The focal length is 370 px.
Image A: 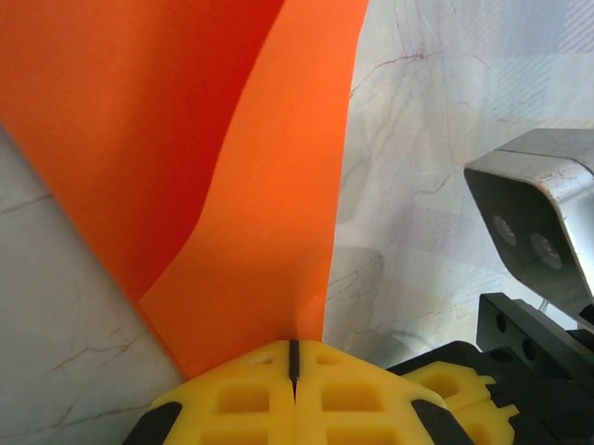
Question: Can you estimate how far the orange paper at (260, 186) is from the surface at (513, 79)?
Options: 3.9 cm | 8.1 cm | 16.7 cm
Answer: 16.7 cm

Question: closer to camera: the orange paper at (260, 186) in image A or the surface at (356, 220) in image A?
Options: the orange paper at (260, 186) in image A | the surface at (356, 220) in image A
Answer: the orange paper at (260, 186) in image A

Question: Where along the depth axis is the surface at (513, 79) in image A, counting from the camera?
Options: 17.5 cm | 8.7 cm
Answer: 17.5 cm

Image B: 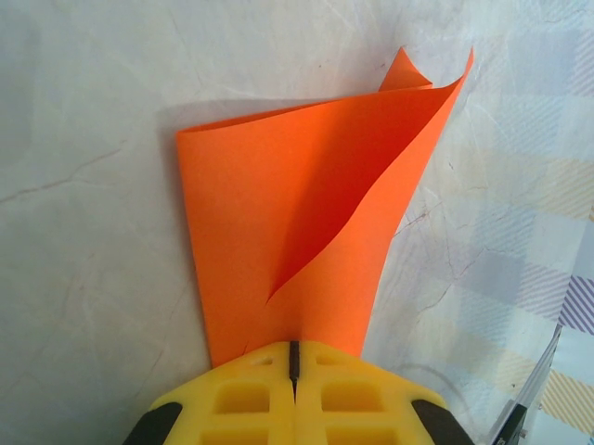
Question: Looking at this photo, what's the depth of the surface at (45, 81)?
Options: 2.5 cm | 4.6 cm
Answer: 4.6 cm

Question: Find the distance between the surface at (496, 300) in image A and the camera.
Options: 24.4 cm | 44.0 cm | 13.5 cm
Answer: 13.5 cm

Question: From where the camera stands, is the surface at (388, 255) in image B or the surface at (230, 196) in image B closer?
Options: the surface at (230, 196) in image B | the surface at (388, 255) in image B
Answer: the surface at (230, 196) in image B

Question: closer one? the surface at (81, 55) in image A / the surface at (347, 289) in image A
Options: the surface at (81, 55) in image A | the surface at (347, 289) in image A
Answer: the surface at (81, 55) in image A

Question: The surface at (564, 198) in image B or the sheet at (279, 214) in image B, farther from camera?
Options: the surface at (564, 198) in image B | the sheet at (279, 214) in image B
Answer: the surface at (564, 198) in image B

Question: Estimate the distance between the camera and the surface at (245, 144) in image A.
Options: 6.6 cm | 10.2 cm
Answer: 6.6 cm

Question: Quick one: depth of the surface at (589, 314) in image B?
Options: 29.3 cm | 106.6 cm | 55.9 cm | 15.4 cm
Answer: 55.9 cm

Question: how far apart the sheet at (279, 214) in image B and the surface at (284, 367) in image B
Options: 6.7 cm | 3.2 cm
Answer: 3.2 cm

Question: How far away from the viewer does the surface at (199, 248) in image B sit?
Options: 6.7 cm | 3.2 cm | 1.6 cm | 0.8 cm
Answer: 6.7 cm

